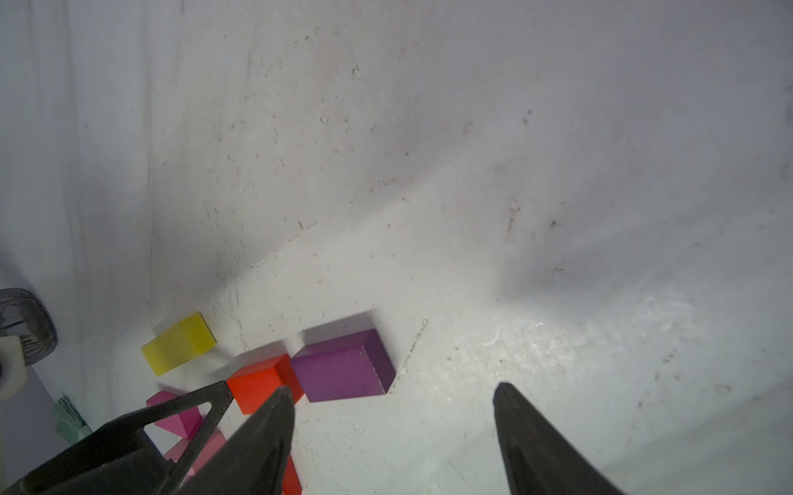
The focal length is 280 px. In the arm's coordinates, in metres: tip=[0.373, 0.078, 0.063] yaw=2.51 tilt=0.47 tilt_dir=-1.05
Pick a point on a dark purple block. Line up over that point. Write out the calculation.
Dark purple block: pixel (343, 368)
Where the gripper would land: (435, 326)
Offset right in the picture ~ -0.045 m
Offset up in the picture ~ -0.028 m
Picture right, in the arm's axes = (cos(yaw), sin(yaw)) = (cos(2.51), sin(2.51)) = (-0.807, 0.590)
Picture up, in the arm's axes = (-sin(yaw), cos(yaw)) = (-0.590, -0.807)
Move = offset right * picture right + offset up * picture up = -0.045 * (-0.807, 0.590) + (-0.028) * (-0.590, -0.807) = (0.053, -0.004) m
New position = tip + move = (0.373, 0.078) + (0.053, -0.004) = (0.426, 0.074) m
Length of the move = sqrt(0.053**2 + (-0.004)**2) = 0.053 m
Already lined up (within 0.02 m)? 0.053 >= 0.02, so no
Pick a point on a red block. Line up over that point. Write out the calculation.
Red block: pixel (254, 382)
Where the gripper would land: (435, 326)
Offset right in the picture ~ -0.119 m
Offset up in the picture ~ -0.063 m
Picture right, in the arm's axes = (cos(yaw), sin(yaw)) = (cos(2.51), sin(2.51)) = (-0.807, 0.590)
Picture up, in the arm's axes = (-sin(yaw), cos(yaw)) = (-0.590, -0.807)
Move = offset right * picture right + offset up * picture up = -0.119 * (-0.807, 0.590) + (-0.063) * (-0.590, -0.807) = (0.133, -0.019) m
New position = tip + move = (0.373, 0.078) + (0.133, -0.019) = (0.506, 0.059) m
Length of the move = sqrt(0.133**2 + (-0.019)**2) = 0.134 m
Already lined up (within 0.02 m)? 0.134 >= 0.02, so no
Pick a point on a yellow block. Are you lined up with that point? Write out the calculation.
Yellow block: pixel (186, 341)
Where the gripper would land: (435, 326)
Offset right in the picture ~ -0.191 m
Offset up in the picture ~ -0.054 m
Picture right, in the arm's axes = (cos(yaw), sin(yaw)) = (cos(2.51), sin(2.51)) = (-0.807, 0.590)
Picture up, in the arm's axes = (-sin(yaw), cos(yaw)) = (-0.590, -0.807)
Move = offset right * picture right + offset up * picture up = -0.191 * (-0.807, 0.590) + (-0.054) * (-0.590, -0.807) = (0.186, -0.069) m
New position = tip + move = (0.373, 0.078) + (0.186, -0.069) = (0.559, 0.009) m
Length of the move = sqrt(0.186**2 + (-0.069)**2) = 0.198 m
Lined up (within 0.02 m)? 0.198 >= 0.02, so no
